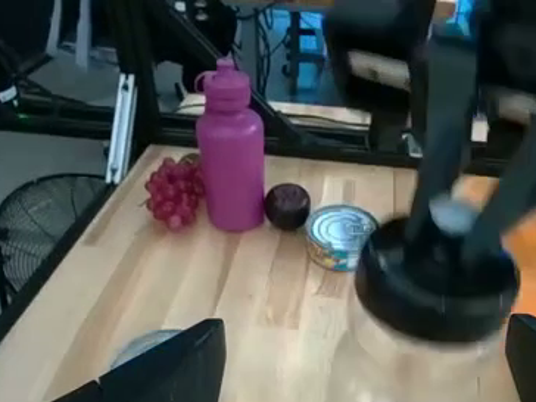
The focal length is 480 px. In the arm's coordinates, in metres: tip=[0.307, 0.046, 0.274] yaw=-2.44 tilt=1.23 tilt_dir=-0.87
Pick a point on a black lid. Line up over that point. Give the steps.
Black lid: pixel (443, 301)
Going straight down, the gripper lands: below the picture
Gap right in the picture ≈ 0.032 m
Gap up in the picture ≈ 0.054 m
Picture right, in the arm's axes = (cos(yaw), sin(yaw)) = (cos(-2.44), sin(-2.44)) = (-0.764, -0.645)
Picture up, in the arm's axes = (-sin(yaw), cos(yaw)) = (0.645, -0.764)
Move = gap right × picture right + gap up × picture up = 0.032 × (-0.764, -0.645) + 0.054 × (0.645, -0.764) = (0.010, -0.062) m
Goal = tip + move = (0.307, 0.046) + (0.010, -0.062) = (0.317, -0.016) m
Distance to move = √(0.010² + (-0.062)²) = 0.063 m
Lined up to begin with (within 0.02 m)? 0.063 ≥ 0.02, so no
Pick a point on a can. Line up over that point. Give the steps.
Can: pixel (342, 226)
Going straight down, the gripper lands: below the picture
Gap right in the picture ≈ 0.005 m
Gap up in the picture ≈ 0.374 m
Picture right, in the arm's axes = (cos(yaw), sin(yaw)) = (cos(-2.44), sin(-2.44)) = (-0.764, -0.645)
Picture up, in the arm's axes = (-sin(yaw), cos(yaw)) = (0.645, -0.764)
Move = gap right × picture right + gap up × picture up = 0.005 × (-0.764, -0.645) + 0.374 × (0.645, -0.764) = (0.237, -0.289) m
Goal = tip + move = (0.307, 0.046) + (0.237, -0.289) = (0.544, -0.243) m
Distance to move = √(0.237² + (-0.289)²) = 0.374 m
Lined up to begin with (within 0.02 m)? 0.374 ≥ 0.02, so no
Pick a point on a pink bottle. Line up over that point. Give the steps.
Pink bottle: pixel (231, 137)
Going straight down, the gripper lands: below the picture
Gap right in the picture ≈ -0.114 m
Gap up in the picture ≈ 0.396 m
Picture right, in the arm's axes = (cos(yaw), sin(yaw)) = (cos(-2.44), sin(-2.44)) = (-0.764, -0.645)
Picture up, in the arm's axes = (-sin(yaw), cos(yaw)) = (0.645, -0.764)
Move = gap right × picture right + gap up × picture up = -0.114 × (-0.764, -0.645) + 0.396 × (0.645, -0.764) = (0.343, -0.229) m
Goal = tip + move = (0.307, 0.046) + (0.343, -0.229) = (0.650, -0.183) m
Distance to move = √(0.343² + (-0.229)²) = 0.412 m
Lined up to begin with (within 0.02 m)? 0.412 ≥ 0.02, so no
